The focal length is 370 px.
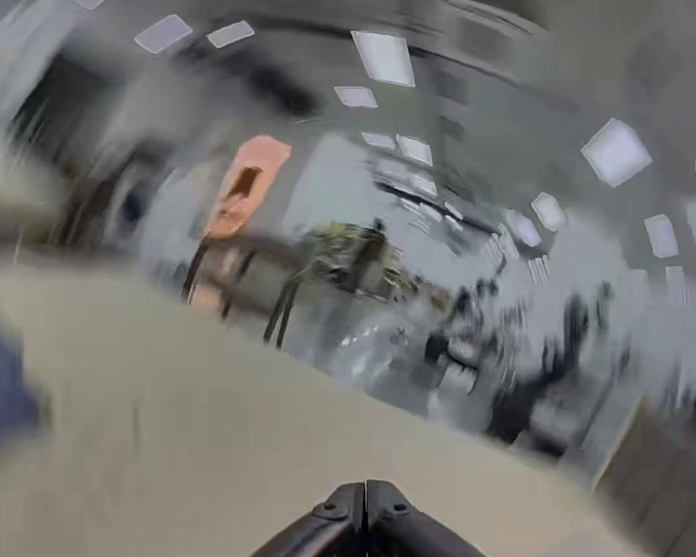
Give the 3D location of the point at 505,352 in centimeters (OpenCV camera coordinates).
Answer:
(183.7, 83.3, 393.0)

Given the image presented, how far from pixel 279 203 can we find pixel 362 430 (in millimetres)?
7275

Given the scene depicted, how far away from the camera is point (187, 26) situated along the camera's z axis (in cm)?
565.4

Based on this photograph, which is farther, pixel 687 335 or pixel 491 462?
pixel 687 335

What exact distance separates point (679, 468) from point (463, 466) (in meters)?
0.597

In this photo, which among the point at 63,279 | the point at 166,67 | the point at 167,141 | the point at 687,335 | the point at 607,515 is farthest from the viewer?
the point at 167,141

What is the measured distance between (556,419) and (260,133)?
7.937m

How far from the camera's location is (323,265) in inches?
305.03

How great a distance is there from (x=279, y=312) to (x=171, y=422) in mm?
1282

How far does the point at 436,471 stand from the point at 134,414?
2.192 ft

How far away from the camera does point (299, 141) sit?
7.555 meters

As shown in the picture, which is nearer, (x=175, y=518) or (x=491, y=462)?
(x=175, y=518)

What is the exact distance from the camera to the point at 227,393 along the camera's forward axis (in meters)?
0.816

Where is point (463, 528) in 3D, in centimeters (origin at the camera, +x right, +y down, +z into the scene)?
(21.2, 46.2, 54.8)

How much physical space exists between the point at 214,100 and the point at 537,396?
8591mm

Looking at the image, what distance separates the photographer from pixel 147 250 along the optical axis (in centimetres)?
290.5

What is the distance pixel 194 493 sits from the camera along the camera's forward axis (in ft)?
1.512

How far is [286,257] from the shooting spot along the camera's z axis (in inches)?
90.68

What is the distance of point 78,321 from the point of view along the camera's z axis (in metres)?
0.843

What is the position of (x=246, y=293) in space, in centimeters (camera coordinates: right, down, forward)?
(-58.5, 8.1, 207.1)

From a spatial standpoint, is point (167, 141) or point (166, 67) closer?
point (166, 67)

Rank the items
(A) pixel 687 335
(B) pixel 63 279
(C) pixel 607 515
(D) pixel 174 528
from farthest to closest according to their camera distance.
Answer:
(A) pixel 687 335 → (B) pixel 63 279 → (C) pixel 607 515 → (D) pixel 174 528

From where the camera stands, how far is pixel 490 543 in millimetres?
513
